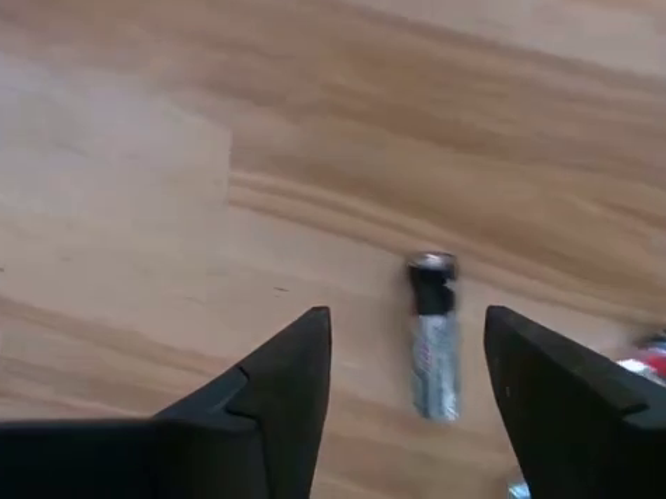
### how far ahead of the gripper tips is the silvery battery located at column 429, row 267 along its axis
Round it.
about 2 cm

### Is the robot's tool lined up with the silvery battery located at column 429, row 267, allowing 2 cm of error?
yes

